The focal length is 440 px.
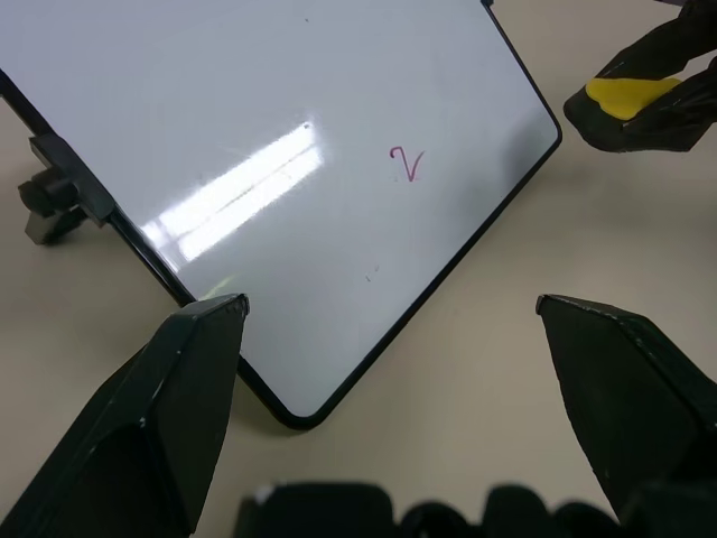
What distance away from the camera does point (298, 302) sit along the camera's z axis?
0.180m

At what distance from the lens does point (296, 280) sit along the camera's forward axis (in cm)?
18.1

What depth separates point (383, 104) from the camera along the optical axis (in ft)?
0.744

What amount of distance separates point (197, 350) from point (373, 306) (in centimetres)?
13.0

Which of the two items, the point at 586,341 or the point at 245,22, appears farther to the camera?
the point at 245,22

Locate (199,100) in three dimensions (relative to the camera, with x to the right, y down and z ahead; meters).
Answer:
(-0.062, -0.067, 0.172)

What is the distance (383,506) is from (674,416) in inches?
1.74

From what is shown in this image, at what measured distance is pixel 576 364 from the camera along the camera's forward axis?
0.088 metres

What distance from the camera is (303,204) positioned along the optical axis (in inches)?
7.47

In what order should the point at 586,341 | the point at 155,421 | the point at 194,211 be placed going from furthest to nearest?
1. the point at 194,211
2. the point at 586,341
3. the point at 155,421

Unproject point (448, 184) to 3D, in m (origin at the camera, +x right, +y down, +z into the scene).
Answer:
(0.049, -0.048, 0.242)

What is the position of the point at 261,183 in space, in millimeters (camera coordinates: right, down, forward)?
(-40, -36, 181)

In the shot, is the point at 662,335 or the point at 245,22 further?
the point at 245,22

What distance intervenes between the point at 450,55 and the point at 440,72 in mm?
18

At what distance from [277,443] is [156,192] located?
10.6cm

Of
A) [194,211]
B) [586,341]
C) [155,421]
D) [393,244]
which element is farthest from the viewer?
[393,244]

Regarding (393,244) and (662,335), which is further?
(393,244)

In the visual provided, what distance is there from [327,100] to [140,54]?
80mm

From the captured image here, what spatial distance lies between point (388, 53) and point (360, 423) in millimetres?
189

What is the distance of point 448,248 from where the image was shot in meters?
0.232

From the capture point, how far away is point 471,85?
0.270 meters

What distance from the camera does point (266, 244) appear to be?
17.7 cm

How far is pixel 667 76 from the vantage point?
0.665ft
